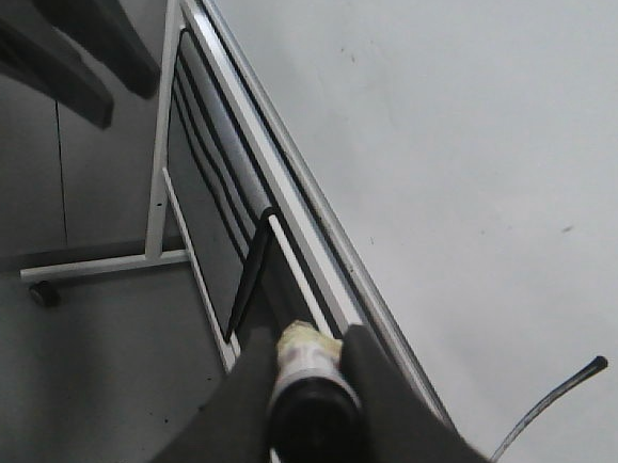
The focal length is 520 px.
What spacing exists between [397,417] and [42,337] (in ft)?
4.16

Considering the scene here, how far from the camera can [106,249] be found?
4.118 feet

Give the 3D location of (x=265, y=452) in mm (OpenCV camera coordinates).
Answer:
(-6, 33, 78)

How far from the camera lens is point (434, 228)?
339mm

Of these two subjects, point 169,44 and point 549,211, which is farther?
point 169,44

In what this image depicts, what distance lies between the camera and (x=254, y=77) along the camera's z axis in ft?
1.87

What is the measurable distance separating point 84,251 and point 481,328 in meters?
1.11

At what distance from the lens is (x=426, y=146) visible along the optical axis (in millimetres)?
337

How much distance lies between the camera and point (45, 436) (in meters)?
1.03

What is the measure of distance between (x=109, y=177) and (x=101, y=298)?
13.91 inches

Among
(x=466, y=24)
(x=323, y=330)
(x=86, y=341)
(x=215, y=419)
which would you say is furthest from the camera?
(x=86, y=341)

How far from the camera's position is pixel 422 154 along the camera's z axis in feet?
1.12

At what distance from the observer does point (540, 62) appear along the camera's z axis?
25.6 cm

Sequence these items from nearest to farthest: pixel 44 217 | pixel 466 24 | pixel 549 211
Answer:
pixel 549 211 < pixel 466 24 < pixel 44 217

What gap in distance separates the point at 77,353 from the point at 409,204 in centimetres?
103.8

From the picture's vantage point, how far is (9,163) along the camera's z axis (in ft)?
3.11

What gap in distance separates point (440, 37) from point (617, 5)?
0.11 m

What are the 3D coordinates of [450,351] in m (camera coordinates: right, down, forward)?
(0.092, 0.078, 0.341)

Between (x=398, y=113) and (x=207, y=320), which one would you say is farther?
(x=207, y=320)

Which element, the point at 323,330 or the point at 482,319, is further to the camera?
the point at 323,330

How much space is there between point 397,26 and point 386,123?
0.06 metres

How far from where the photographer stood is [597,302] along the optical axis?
246mm

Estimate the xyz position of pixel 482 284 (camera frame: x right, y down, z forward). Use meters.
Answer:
(0.102, 0.031, 0.308)
